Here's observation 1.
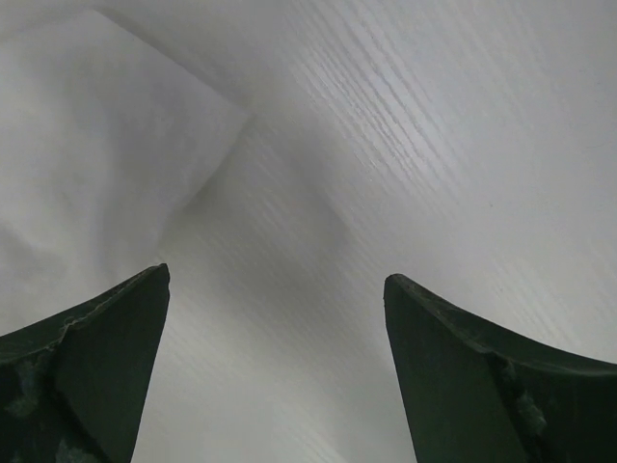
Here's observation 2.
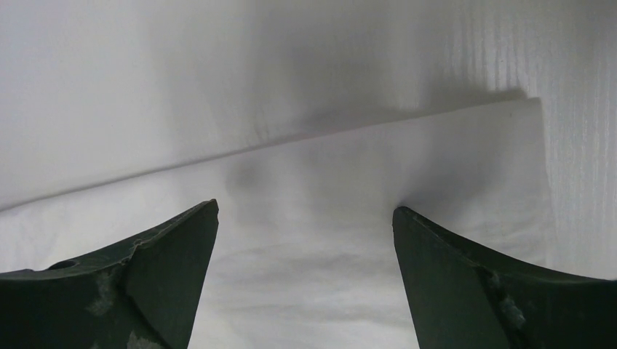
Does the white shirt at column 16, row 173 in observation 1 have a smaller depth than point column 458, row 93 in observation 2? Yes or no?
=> No
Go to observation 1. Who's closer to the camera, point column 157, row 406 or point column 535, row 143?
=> Point column 535, row 143
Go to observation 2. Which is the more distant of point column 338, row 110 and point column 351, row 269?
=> Point column 351, row 269
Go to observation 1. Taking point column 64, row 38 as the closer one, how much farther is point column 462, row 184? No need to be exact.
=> Approx. 3 cm
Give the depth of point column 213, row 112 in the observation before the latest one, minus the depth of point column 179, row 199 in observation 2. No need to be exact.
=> -3 cm
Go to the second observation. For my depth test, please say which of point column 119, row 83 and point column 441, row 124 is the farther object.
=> Point column 119, row 83
